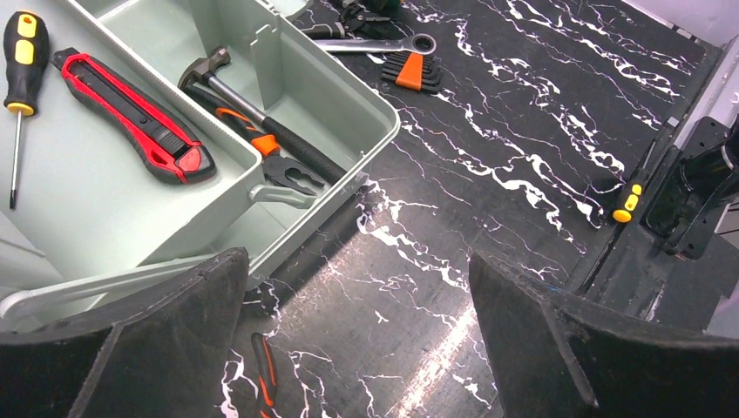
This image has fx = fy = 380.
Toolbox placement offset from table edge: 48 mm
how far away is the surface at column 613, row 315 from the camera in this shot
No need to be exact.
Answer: Roughly 3 inches.
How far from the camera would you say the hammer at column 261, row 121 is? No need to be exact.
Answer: 17 inches from the camera.
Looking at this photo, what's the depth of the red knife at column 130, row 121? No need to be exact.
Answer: Approximately 10 inches.
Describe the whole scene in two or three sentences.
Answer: An open grey toolbox holding several hand tools sits on a black marble-patterned surface with white veins. More tools lie on the surface around it, including a wrench and a set of hex keys in an orange holder. Two dark gripper fingers reach in from the bottom of the view.
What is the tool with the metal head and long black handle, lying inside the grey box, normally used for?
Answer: Driving in nails
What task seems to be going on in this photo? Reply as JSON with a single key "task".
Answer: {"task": "sorting hand tools into a toolbox"}
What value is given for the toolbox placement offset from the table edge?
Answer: 48 mm
